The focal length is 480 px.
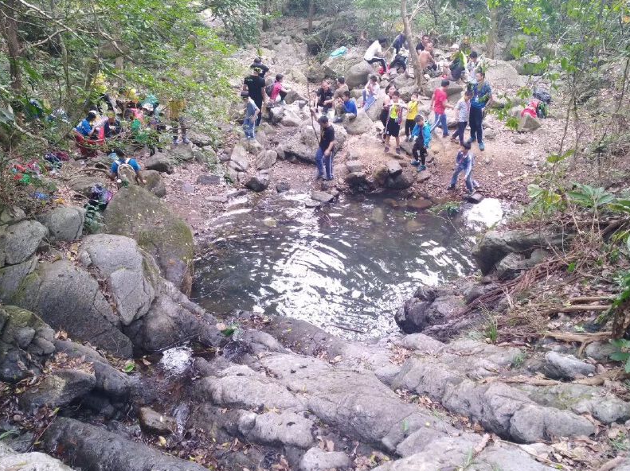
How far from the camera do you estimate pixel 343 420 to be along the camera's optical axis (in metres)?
4.31

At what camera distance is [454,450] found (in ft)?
10.7

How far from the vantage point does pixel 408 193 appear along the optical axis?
12.5 metres

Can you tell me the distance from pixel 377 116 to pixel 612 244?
37.7 feet

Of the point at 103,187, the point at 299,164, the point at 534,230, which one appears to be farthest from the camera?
the point at 299,164

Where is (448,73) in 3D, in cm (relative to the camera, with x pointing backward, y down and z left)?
(-1708, -595, -489)

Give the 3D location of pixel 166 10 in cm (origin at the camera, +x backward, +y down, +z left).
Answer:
(-760, -355, 233)

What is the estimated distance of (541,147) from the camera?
13277 millimetres

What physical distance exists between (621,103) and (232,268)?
24.5ft

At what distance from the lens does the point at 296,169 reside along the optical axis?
13.6 metres

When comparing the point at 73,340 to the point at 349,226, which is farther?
the point at 349,226

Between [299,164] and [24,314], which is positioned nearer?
[24,314]

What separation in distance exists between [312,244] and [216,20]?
14.2m

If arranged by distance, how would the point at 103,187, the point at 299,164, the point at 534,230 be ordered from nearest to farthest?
the point at 534,230 → the point at 103,187 → the point at 299,164

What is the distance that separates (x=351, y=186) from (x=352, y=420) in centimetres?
903

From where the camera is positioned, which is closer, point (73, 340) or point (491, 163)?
point (73, 340)

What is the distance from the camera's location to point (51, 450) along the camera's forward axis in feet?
14.0

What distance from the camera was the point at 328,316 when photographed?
800cm

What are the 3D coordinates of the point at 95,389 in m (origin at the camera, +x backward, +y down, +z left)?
(-5.07, 1.58, 2.23)

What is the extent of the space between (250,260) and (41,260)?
4021mm

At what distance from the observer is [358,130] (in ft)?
49.1

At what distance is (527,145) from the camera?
44.5 ft

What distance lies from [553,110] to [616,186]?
27.2ft
